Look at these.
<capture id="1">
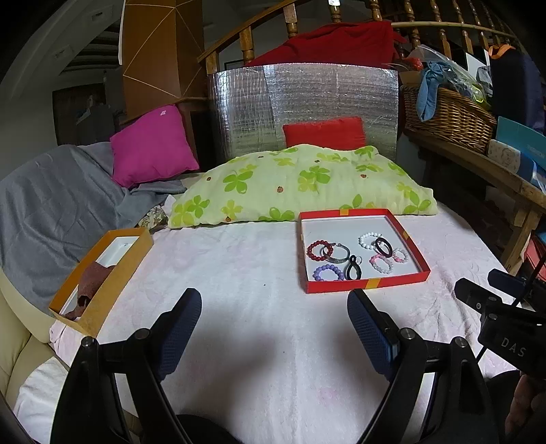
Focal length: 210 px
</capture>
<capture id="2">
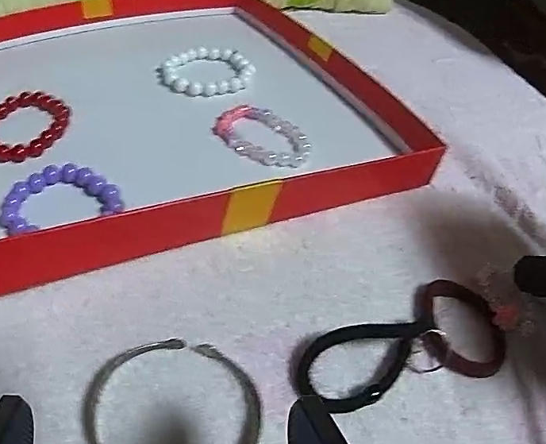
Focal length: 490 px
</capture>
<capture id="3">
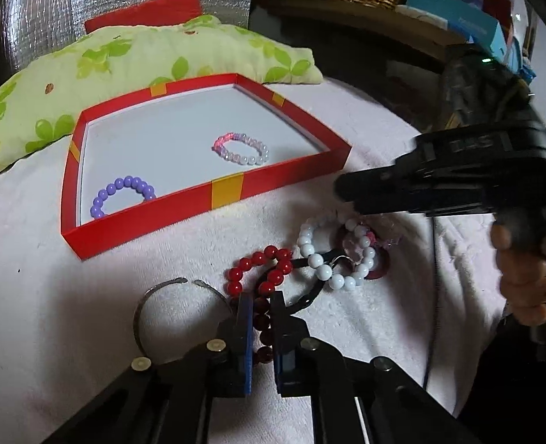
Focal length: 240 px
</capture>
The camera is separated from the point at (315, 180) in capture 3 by 22.8 centimetres.
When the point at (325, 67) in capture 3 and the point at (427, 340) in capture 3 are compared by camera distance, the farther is the point at (325, 67) in capture 3.
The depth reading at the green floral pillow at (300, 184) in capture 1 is 58.6 centimetres.
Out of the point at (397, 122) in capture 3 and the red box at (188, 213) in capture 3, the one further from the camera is the point at (397, 122) in capture 3.
